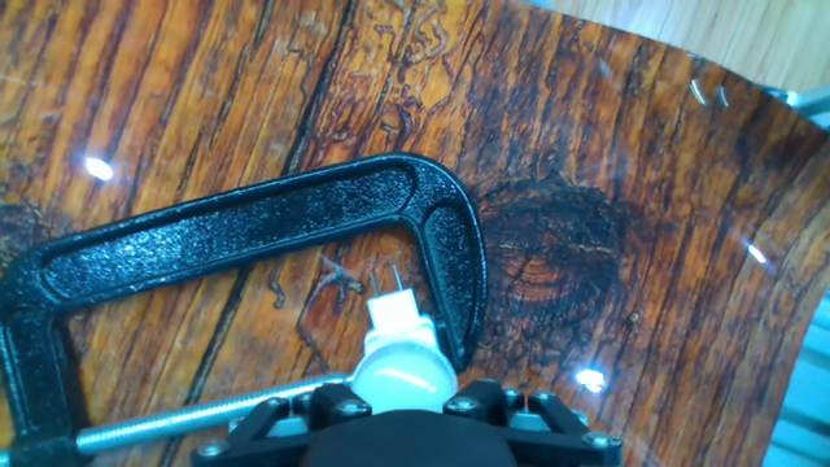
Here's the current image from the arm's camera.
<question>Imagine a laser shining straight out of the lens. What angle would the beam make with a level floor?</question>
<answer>89°</answer>
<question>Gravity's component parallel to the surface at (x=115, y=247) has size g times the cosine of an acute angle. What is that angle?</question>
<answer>88°</answer>
